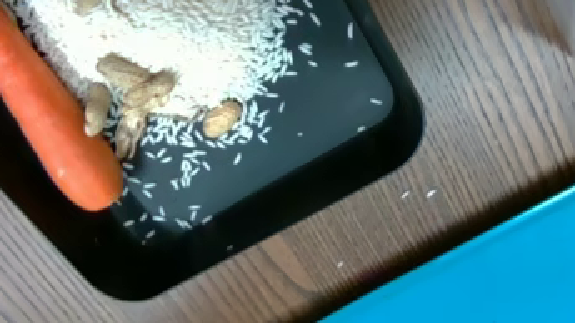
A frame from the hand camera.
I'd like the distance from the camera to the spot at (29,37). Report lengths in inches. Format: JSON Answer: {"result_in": 11}
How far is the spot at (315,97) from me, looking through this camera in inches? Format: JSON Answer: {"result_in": 11}
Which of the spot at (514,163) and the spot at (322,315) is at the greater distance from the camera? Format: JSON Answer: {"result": "spot at (322,315)"}
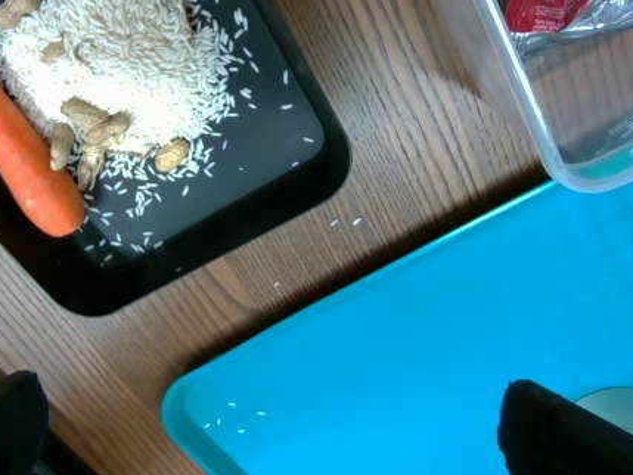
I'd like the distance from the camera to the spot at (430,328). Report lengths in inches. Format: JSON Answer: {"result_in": 13}
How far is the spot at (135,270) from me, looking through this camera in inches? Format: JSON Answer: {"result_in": 12}
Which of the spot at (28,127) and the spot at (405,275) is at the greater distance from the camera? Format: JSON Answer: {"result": "spot at (405,275)"}
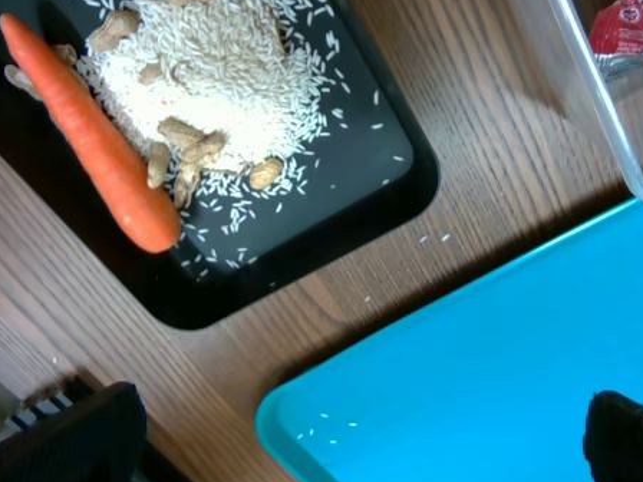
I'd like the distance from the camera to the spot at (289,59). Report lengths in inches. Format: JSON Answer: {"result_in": 10}
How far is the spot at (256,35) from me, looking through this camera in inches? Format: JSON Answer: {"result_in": 9}
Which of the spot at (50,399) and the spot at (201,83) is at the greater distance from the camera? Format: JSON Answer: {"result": "spot at (50,399)"}
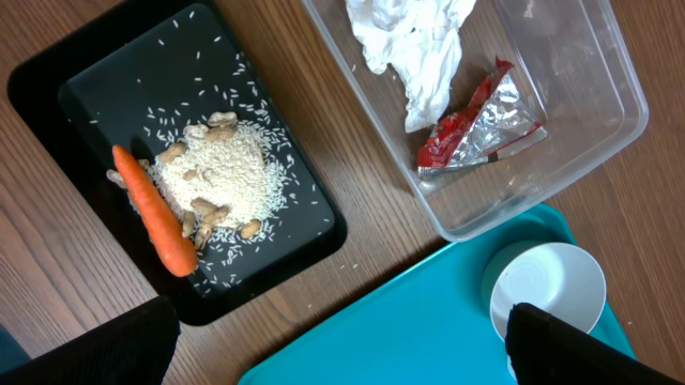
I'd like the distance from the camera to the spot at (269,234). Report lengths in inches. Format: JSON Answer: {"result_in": 14}
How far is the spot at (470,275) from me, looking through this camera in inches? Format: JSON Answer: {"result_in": 15}
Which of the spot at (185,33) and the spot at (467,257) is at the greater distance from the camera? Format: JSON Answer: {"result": "spot at (467,257)"}
